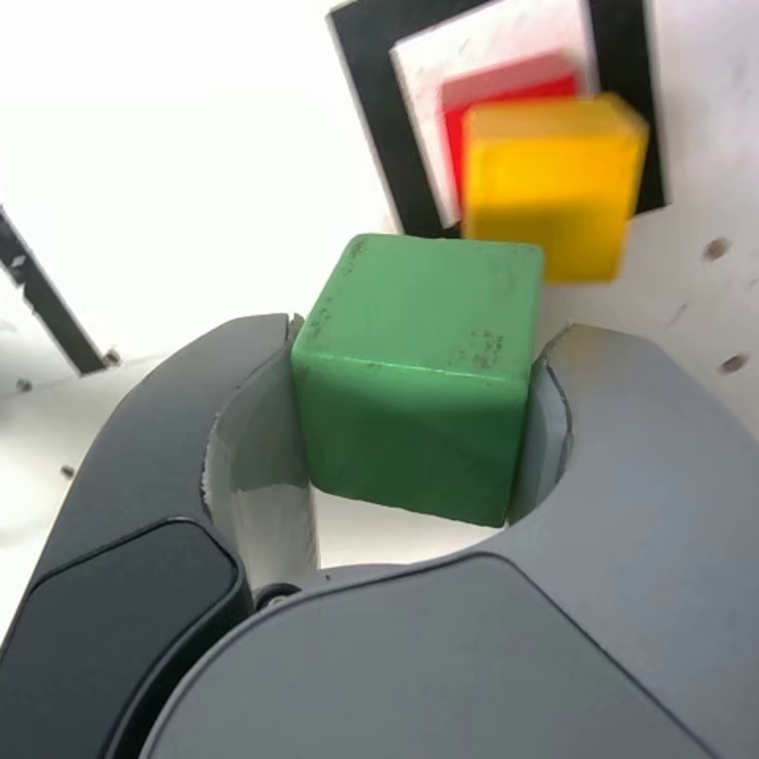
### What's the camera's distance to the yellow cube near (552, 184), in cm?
15.3 centimetres.

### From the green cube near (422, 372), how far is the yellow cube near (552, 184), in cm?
8.4 centimetres.

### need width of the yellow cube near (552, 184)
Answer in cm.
4.2 centimetres.

